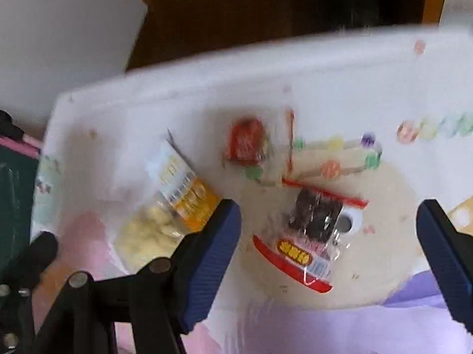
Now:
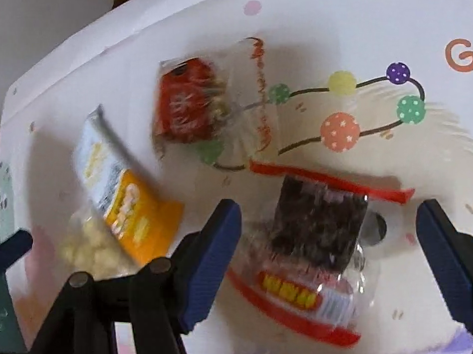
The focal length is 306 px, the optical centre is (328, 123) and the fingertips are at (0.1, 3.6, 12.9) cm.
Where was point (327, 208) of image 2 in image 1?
[321, 207]
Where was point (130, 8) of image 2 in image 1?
[195, 68]
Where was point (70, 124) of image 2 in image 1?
[139, 139]
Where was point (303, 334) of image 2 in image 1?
[298, 281]
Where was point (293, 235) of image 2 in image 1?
[301, 221]
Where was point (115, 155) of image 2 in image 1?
[186, 166]
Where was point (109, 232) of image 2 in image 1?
[176, 214]
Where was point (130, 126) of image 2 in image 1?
[197, 149]
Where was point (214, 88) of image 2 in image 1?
[264, 137]
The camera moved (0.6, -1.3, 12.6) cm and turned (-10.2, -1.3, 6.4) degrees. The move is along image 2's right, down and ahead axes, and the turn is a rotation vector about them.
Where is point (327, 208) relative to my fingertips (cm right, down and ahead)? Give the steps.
Match in image 1: (321, 207)
Lens distortion: small
Corrected for the turn = (321, 207) rotated by (10.2, 1.3, -6.4) degrees = (334, 151)
Disparity in y = 151 − 208 = -57 px
Pixels from centre = 151 − 123 = 28 px
Depth = (focal length × move down − pixels from centre × move ahead) ÷ disparity = (306 × (-1.3) − 28 × 12.6) ÷ (-57) = (-397.8 − 352.8) ÷ (-57) = -750.6 ÷ (-57) = 13.2 cm
Right of the camera = (x − centre x) × depth ÷ focal length = (327 − 328) × 13.2 ÷ 306 = 0.0 cm
Down from the camera = (y − centre y) × depth ÷ focal length = (208 − 123) × 13.2 ÷ 306 = 3.7 cm
Offset = (right, down, depth) − fingertips = (0.0, 3.7, 13.2) − (0.1, 3.6, 12.9) = (-0.1, 0.1, 0.3) cm
If I closed now, would that point be between the fingertips? yes
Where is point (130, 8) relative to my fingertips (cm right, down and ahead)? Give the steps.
Match in image 1: (195, 68)
Lens distortion: too large to triangulate
Depth ≈ 21.2 cm
Right of the camera ≈ -17.3 cm
Down from the camera ≈ -10.0 cm
Offset = (right, down, depth) − fingertips = (-17.3, -10.0, 21.2) − (0.1, 3.6, 12.9) = (-17.4, -13.6, 8.3) cm
If I closed now, would that point be between the fingertips? no
